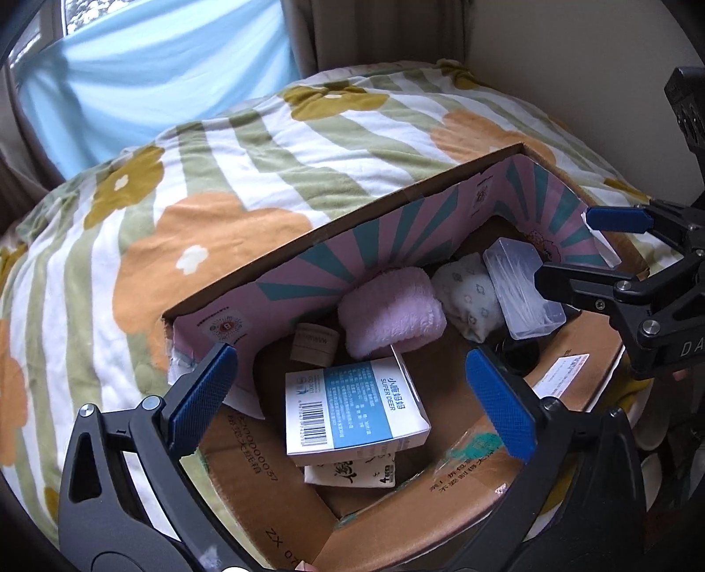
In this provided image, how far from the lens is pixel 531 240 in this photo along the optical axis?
0.770 feet

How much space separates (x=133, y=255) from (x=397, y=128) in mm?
483

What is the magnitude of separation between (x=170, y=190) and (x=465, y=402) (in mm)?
525

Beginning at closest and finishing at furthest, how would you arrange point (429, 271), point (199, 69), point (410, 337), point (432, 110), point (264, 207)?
point (410, 337), point (429, 271), point (264, 207), point (432, 110), point (199, 69)

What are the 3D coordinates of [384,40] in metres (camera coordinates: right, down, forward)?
(0.122, -0.867, 0.742)

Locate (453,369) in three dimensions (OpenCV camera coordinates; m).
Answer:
(0.080, 0.078, 0.195)

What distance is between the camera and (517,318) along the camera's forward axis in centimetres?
16.6

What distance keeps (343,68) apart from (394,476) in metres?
1.011

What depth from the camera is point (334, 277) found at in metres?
0.185

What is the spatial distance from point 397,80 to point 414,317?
78.8cm

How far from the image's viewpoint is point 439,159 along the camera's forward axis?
374 mm

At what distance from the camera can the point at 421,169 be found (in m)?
0.351

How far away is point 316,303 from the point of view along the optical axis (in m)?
0.196

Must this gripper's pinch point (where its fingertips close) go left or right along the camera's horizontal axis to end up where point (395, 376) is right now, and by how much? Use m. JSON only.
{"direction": "right", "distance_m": 0.027}

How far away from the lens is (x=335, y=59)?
744 mm

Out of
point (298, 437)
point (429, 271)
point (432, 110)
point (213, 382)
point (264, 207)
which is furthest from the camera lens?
point (432, 110)

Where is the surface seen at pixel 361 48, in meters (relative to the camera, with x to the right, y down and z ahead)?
(0.035, -0.808, 0.741)

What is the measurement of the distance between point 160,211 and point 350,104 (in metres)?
0.455

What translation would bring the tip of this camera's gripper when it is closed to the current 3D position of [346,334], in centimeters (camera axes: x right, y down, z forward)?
(-0.4, 1.1, 6.2)

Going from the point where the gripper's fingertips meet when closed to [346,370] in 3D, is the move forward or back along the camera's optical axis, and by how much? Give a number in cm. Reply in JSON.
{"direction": "forward", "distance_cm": 4.0}

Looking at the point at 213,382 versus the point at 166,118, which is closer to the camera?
the point at 213,382

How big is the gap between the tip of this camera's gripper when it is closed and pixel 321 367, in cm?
7.3

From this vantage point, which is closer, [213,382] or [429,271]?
[213,382]

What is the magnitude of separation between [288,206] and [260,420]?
24.5cm

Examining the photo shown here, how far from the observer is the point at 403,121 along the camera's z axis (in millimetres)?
459

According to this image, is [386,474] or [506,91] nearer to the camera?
[386,474]

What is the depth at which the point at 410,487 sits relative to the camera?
0.132m
